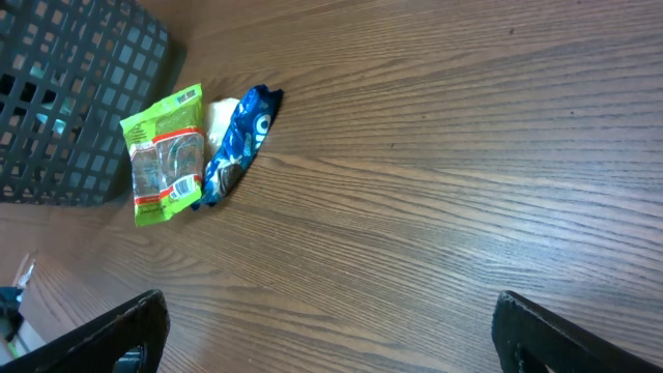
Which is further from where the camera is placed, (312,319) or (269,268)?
(269,268)

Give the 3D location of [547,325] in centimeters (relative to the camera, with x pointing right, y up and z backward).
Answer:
(4.7, -3.0, -7.1)

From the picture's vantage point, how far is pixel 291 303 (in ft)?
1.22

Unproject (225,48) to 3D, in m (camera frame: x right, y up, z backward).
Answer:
(-0.175, 0.232, -0.568)

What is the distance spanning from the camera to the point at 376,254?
33.2cm

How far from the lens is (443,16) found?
35.4cm

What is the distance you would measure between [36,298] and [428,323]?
88.4 cm

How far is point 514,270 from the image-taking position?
26.5cm

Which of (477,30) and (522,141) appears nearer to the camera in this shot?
(522,141)

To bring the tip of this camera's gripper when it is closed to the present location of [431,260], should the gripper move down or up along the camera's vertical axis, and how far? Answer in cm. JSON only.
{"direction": "down", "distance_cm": 3.3}

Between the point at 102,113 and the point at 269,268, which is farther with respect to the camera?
the point at 102,113

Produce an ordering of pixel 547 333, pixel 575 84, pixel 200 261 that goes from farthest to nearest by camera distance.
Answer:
pixel 200 261 > pixel 575 84 > pixel 547 333

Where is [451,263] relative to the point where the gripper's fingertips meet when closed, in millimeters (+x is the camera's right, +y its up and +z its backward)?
(107, -34, -198)

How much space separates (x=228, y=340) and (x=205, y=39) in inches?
19.95

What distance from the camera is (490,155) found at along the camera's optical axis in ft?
0.97

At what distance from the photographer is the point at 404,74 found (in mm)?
363

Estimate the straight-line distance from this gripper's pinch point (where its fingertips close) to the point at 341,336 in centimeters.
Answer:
26.4

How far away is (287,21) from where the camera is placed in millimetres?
494

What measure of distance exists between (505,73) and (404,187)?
0.14m

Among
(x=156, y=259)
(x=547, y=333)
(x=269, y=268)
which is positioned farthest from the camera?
(x=156, y=259)

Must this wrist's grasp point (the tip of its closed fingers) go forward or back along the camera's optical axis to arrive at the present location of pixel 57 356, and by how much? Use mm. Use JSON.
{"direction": "back", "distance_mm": 35}

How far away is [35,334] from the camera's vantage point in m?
0.71

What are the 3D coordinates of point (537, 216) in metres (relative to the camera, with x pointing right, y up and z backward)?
(0.166, -0.025, -0.266)

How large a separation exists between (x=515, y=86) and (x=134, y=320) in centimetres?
32.8

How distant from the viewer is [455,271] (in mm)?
289

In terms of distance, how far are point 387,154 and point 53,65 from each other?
18.96 inches

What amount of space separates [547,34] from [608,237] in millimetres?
179
